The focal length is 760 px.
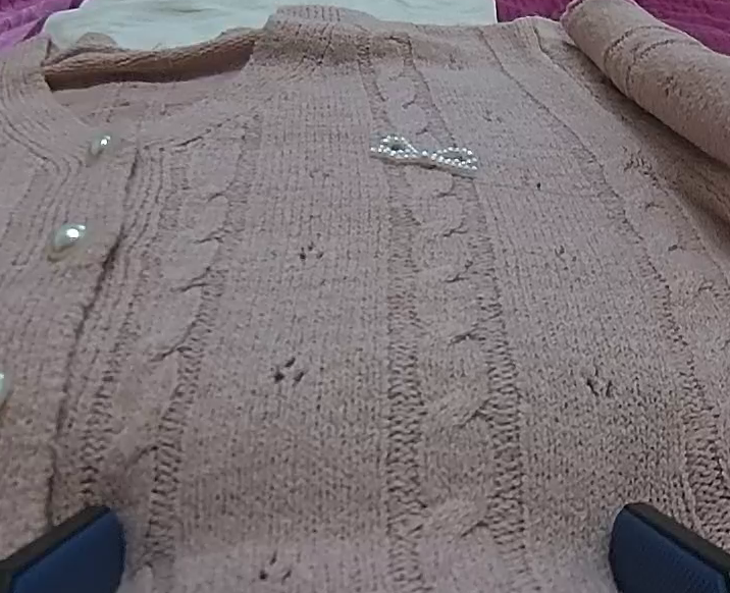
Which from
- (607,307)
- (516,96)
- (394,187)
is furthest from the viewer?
(516,96)

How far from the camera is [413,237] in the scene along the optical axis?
0.701 ft

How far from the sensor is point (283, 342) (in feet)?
0.565

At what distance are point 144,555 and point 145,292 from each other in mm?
81

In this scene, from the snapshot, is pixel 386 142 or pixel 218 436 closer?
pixel 218 436

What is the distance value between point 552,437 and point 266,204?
120 millimetres

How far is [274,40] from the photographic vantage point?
32.7 cm

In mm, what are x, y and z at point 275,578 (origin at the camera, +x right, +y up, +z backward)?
(-15, -48, -121)

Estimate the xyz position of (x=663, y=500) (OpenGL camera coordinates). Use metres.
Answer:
(0.057, -0.039, -0.134)

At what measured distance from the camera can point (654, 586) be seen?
10.7 cm

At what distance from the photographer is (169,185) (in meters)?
0.237

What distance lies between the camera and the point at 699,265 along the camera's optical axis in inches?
8.12

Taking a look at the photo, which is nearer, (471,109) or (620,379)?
(620,379)

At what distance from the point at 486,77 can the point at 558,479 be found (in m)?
0.219

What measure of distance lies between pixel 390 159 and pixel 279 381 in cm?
11.6

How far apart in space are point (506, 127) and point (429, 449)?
166mm

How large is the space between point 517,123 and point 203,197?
0.400ft

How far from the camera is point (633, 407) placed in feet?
0.506

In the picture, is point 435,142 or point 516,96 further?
point 516,96

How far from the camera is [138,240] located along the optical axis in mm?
210

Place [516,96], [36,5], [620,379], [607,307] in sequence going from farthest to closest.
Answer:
[36,5]
[516,96]
[607,307]
[620,379]

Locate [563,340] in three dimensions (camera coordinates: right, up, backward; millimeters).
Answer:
(46, -10, -173)

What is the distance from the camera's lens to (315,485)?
0.137 meters
